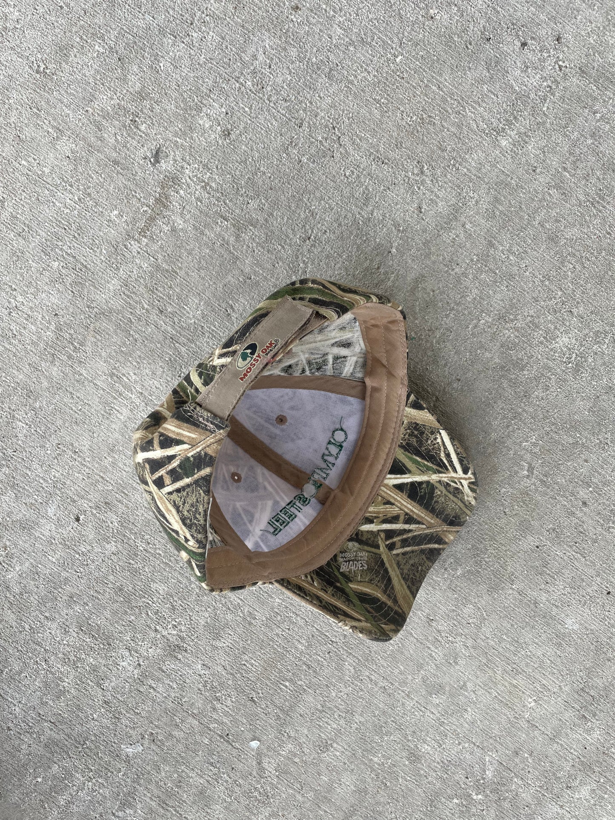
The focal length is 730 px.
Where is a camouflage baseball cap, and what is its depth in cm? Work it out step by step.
Pixel: (307, 461)
Endpoints: (241, 325), (396, 633)
Span in the image = sqrt((396 - 241)**2 + (633 - 325)**2) = 345 px
Physical span ~ 20.5 cm
Distance from the camera = focal length * physical span / span in the image = 730 * 20.5 / 345 = 43.4 cm
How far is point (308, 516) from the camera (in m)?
0.434
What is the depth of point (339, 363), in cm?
43.8
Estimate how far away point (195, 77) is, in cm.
48.1
